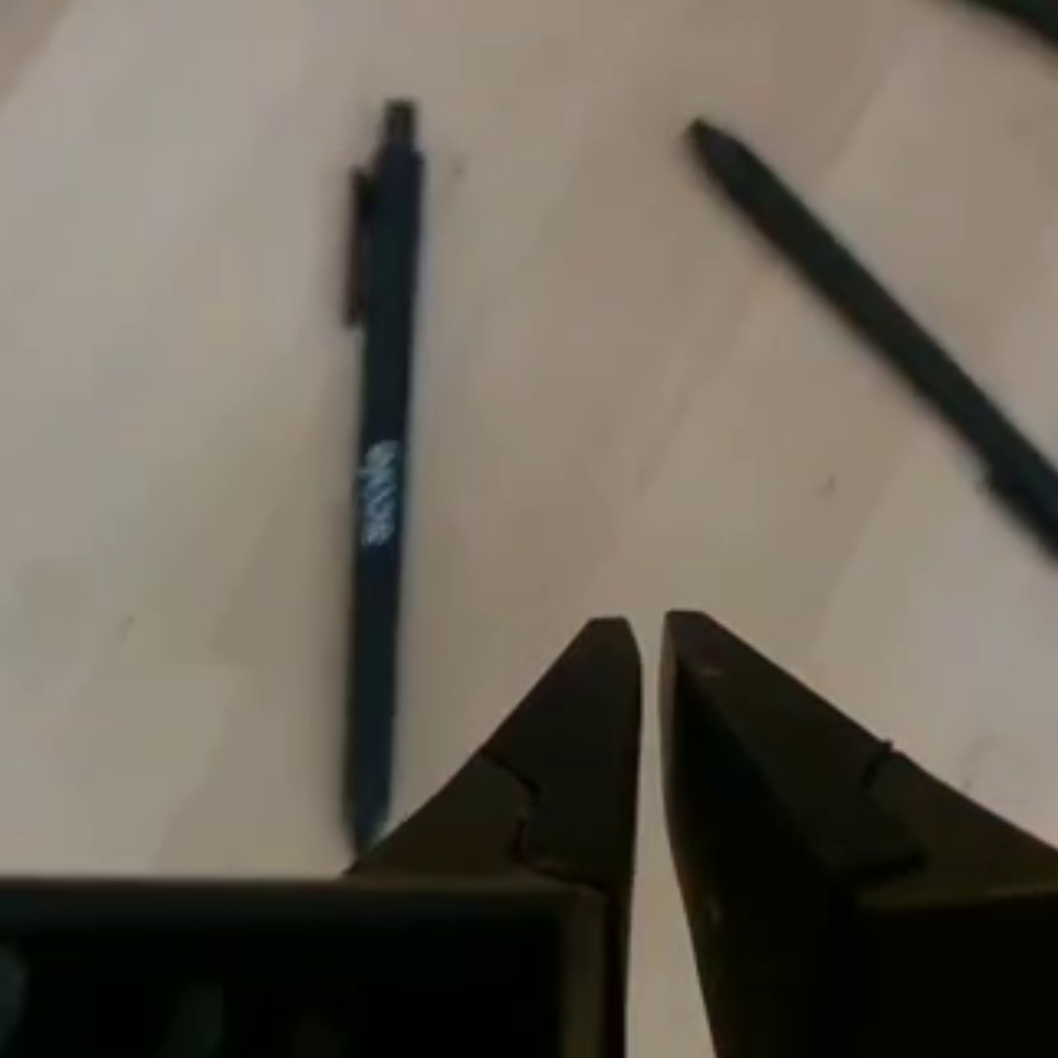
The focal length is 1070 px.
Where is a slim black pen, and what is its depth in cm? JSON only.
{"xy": [392, 175], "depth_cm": 20.5}
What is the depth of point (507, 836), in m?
0.061
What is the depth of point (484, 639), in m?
0.217
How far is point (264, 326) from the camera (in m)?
0.205
